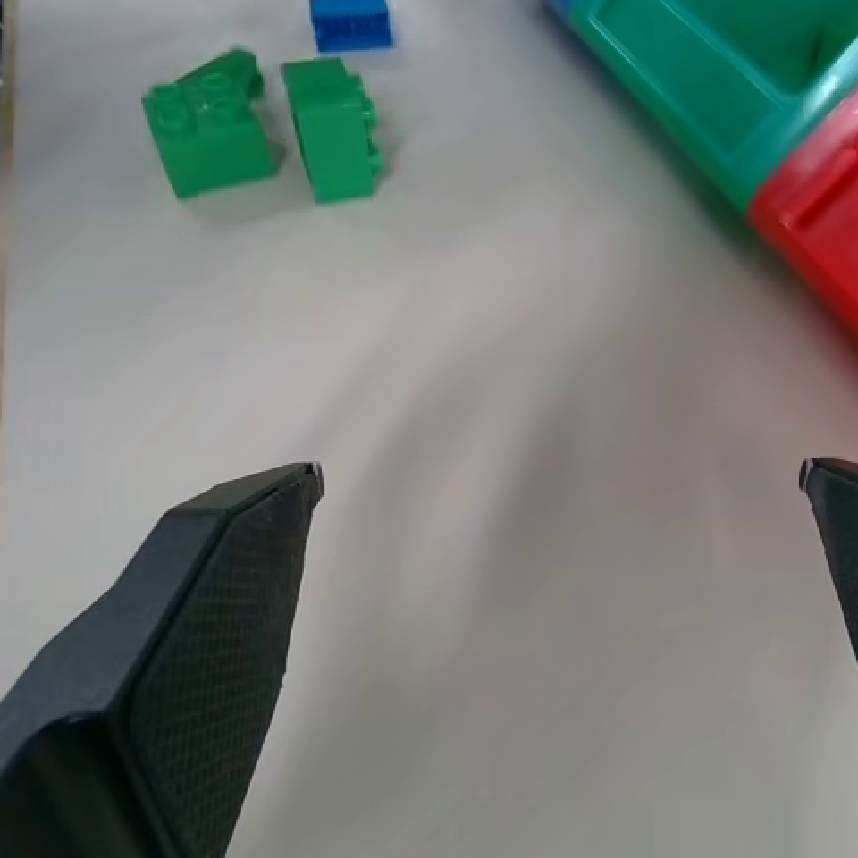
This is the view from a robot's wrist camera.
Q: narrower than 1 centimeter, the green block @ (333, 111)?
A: no
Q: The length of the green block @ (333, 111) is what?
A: 4 centimeters
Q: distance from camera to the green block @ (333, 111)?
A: 20 centimeters
